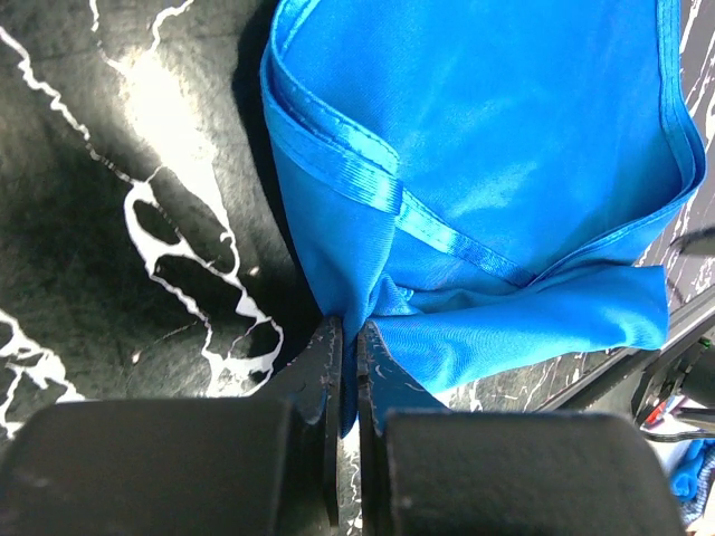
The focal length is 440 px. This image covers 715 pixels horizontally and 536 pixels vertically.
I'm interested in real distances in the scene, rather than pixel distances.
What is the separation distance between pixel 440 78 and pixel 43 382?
0.465ft

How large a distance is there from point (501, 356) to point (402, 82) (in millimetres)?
116

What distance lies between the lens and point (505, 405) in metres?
0.267

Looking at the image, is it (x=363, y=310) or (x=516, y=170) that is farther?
(x=516, y=170)

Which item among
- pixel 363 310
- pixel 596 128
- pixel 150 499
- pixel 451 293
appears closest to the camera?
pixel 150 499

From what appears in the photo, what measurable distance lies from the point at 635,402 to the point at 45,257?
482 millimetres

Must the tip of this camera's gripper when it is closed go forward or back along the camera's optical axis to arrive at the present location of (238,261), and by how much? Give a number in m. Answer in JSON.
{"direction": "back", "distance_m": 0.025}

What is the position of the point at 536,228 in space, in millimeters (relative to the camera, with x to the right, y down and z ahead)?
(83, -20, 203)

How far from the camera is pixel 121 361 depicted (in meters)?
0.116

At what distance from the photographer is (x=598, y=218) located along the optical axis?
0.749ft

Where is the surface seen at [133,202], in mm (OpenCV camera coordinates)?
(-54, -16, 103)

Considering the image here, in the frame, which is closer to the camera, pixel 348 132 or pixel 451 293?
pixel 348 132

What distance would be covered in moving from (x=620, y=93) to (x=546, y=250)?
0.082 metres

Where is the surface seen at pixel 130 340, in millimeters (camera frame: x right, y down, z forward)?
(-61, 18, 115)

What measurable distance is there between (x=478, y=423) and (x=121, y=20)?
10.1 cm

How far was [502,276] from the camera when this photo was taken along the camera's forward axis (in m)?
0.198

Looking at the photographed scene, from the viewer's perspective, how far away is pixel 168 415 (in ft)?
0.110

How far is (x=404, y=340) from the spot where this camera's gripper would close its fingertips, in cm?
2.1

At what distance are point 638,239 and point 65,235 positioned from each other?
0.264m

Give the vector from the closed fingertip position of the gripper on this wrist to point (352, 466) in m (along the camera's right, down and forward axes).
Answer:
(-0.001, 0.069, 0.047)

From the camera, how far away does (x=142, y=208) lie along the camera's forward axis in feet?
0.342

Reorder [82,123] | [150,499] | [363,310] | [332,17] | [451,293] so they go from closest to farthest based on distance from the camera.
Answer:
[150,499] → [82,123] → [332,17] → [363,310] → [451,293]

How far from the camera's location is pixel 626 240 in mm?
234

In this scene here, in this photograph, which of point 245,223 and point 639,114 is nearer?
point 245,223

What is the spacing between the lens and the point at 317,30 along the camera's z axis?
0.113 m

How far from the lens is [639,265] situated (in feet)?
1.004

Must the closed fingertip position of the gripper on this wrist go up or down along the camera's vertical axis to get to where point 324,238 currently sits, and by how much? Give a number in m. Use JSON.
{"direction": "up", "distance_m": 0.029}
